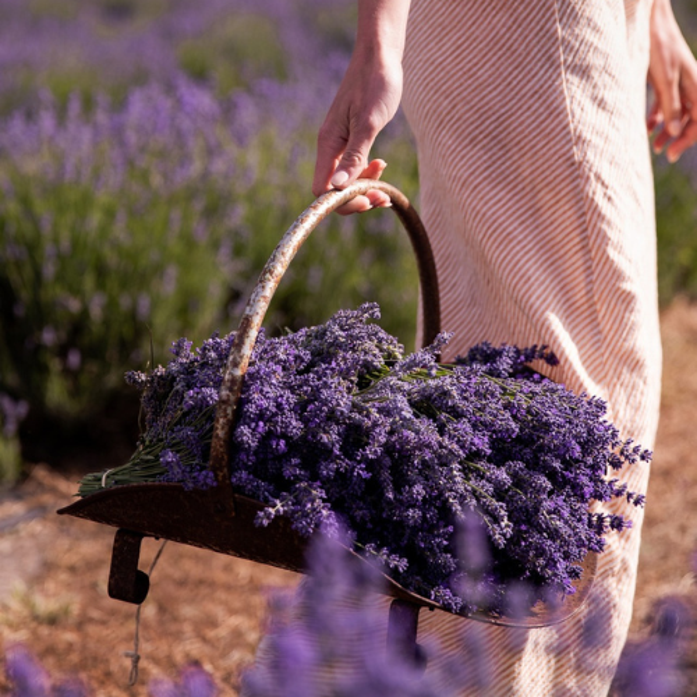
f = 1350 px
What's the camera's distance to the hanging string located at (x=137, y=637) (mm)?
1335 millimetres
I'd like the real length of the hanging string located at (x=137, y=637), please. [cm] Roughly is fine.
15 centimetres
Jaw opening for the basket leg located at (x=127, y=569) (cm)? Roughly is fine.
3 centimetres
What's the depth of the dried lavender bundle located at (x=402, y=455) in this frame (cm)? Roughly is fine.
125 centimetres
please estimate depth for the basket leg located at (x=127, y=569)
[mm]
1284 millimetres
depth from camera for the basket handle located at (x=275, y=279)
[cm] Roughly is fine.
122 centimetres
